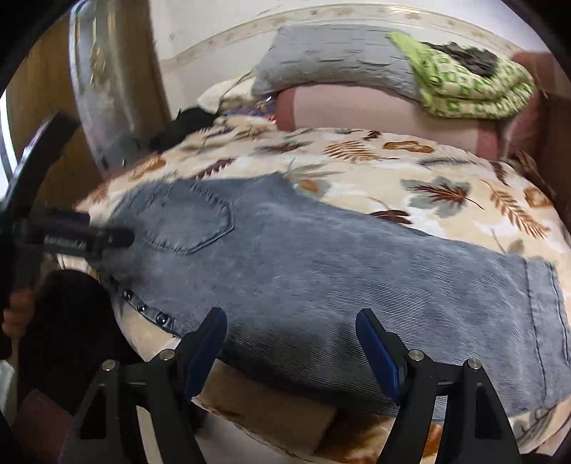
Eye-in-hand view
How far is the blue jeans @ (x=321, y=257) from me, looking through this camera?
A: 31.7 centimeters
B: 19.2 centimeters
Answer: B
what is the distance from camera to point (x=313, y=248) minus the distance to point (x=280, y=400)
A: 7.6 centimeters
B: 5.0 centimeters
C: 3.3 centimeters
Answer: A
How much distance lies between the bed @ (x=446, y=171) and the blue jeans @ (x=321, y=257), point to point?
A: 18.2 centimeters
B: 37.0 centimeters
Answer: B
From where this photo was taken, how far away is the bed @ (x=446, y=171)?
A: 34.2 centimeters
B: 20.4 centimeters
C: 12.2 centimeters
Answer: A
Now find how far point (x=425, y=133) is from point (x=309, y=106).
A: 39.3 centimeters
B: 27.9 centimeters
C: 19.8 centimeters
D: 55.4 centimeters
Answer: A
